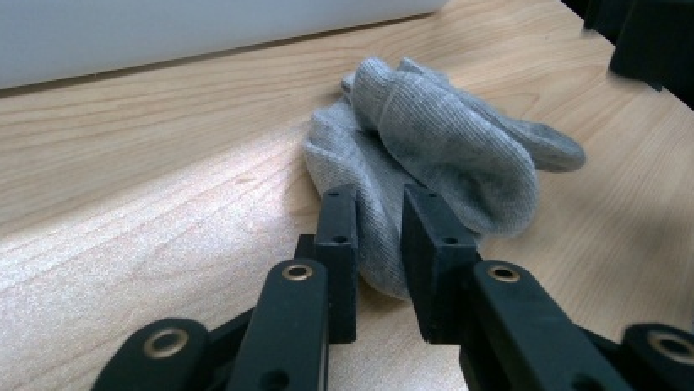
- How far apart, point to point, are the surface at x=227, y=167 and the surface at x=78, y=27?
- 5.5 centimetres.
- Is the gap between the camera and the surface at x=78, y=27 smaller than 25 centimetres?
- Yes.
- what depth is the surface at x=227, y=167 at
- 11.9 centimetres.
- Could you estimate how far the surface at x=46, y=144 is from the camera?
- 10.0 centimetres.
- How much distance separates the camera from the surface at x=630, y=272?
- 17.4 centimetres.
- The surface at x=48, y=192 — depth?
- 9.3 centimetres.
